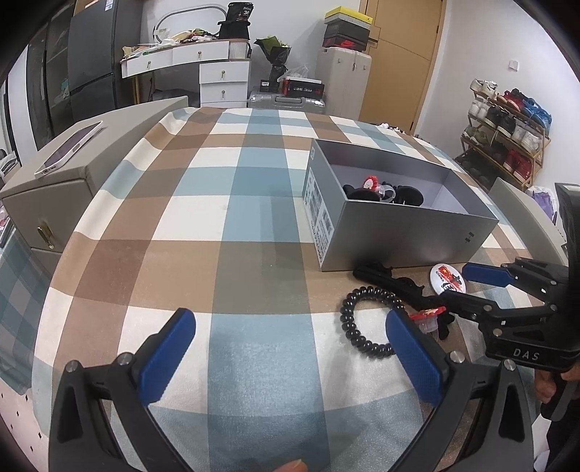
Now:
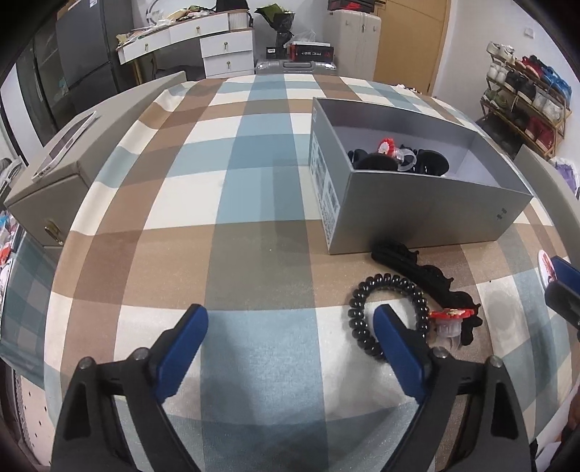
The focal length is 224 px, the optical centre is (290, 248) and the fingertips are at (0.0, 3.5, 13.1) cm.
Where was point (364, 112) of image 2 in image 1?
[353, 154]
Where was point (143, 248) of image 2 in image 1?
[151, 256]
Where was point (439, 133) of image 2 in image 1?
[416, 171]
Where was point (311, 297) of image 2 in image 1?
[307, 305]
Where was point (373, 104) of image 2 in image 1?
[361, 145]
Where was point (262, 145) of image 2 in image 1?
[261, 176]
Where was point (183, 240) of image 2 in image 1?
[191, 253]
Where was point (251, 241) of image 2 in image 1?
[253, 258]
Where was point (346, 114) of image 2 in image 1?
[338, 154]
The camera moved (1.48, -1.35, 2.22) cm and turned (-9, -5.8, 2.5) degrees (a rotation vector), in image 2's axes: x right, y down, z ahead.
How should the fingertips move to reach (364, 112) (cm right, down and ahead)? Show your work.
In image 1: (353, 154)
Lens distortion: too large to triangulate
Depth by eye: about 14.8 cm
Right of the camera: about 5.9 cm
Down from the camera: about -10.8 cm
Offset = (right, down, depth) - fingertips = (5.9, -10.8, 14.8) - (0.0, 3.5, 13.1) = (5.9, -14.3, 1.7) cm
Is that point where the fingertips would close? no
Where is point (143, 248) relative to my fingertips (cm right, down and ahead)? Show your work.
In image 1: (151, 256)
Lens distortion: too large to triangulate
Depth by eye: about 14.0 cm
Right of the camera: about -10.9 cm
Down from the camera: about 0.0 cm
Offset = (right, down, depth) - fingertips = (-10.9, 0.0, 14.0) - (0.0, 3.5, 13.1) = (-10.9, -3.5, 0.9) cm
Is that point where the fingertips would close? no
